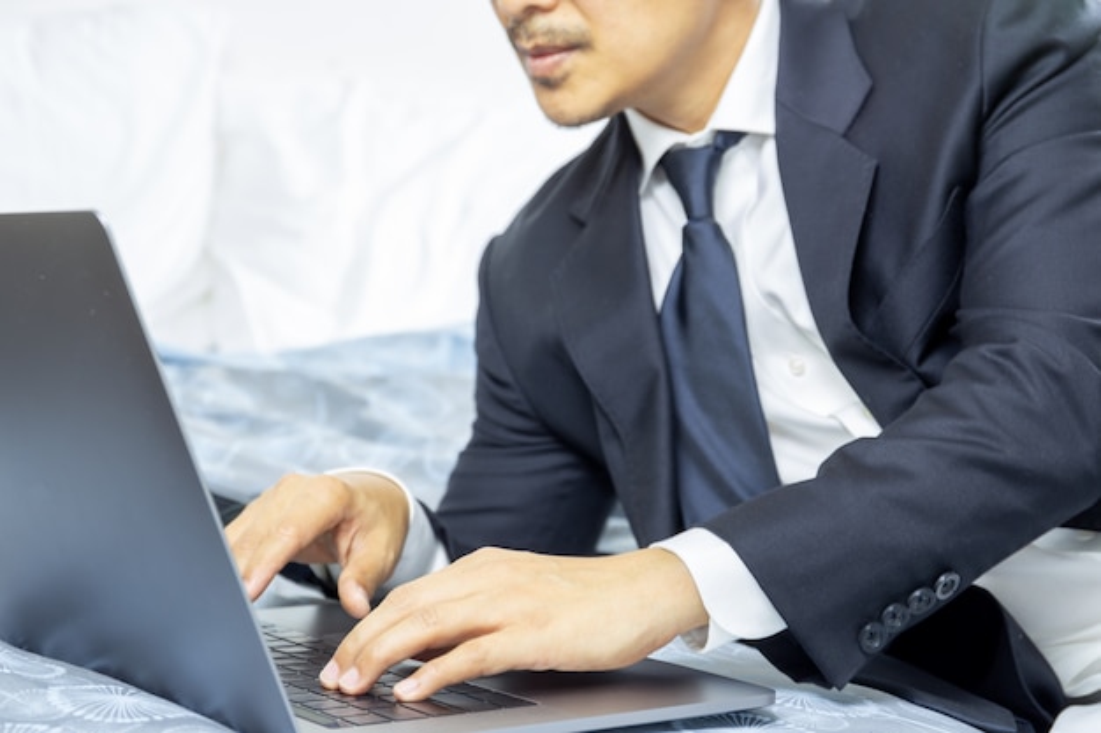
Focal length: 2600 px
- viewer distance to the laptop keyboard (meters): 1.3
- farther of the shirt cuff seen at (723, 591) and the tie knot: tie knot
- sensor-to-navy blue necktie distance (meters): 1.6
